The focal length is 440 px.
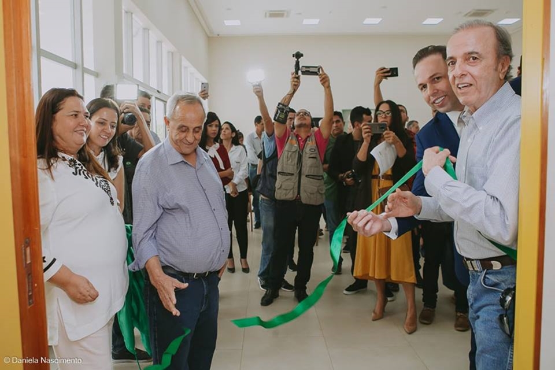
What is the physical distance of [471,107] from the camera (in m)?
1.50

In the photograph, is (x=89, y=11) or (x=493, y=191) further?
(x=89, y=11)

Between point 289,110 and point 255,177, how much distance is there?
1.11m

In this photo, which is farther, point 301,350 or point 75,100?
point 301,350

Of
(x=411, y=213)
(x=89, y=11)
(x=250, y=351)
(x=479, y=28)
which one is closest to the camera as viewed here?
(x=479, y=28)

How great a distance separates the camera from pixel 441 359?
9.47ft

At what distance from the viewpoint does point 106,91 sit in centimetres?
373

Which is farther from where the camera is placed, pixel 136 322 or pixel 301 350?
pixel 301 350

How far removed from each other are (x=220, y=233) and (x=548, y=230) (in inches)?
51.9

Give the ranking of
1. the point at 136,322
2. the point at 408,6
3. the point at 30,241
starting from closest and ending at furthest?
the point at 30,241
the point at 136,322
the point at 408,6

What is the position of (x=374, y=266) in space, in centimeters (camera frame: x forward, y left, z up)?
(352, -78, -65)

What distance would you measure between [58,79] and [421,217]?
4.12 meters

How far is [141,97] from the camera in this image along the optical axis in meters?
4.04

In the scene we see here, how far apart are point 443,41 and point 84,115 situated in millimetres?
13566

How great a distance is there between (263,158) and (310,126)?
523 millimetres

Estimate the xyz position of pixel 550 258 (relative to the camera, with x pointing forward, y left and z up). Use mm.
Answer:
(1022, -637, -172)

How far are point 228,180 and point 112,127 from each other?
6.41ft

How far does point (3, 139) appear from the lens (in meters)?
1.04

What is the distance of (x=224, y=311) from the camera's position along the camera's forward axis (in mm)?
3789

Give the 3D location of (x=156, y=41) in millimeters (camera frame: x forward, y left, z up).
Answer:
(8375, 2313, 2732)

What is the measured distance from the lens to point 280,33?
13.2 metres

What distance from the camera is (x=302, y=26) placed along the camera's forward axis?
1248 cm

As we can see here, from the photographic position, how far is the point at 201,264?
1.90m
